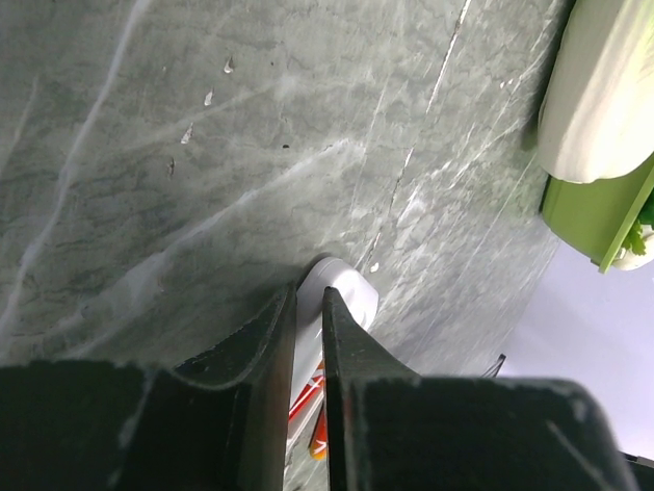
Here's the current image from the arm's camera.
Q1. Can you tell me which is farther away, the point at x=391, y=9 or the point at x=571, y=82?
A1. The point at x=571, y=82

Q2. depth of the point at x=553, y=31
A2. 238 mm

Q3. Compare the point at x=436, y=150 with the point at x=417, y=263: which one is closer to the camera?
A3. The point at x=436, y=150

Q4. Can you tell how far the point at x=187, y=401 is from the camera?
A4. 43 mm

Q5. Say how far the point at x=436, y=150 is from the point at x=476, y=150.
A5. 50 mm

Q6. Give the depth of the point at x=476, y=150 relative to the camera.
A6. 233 mm

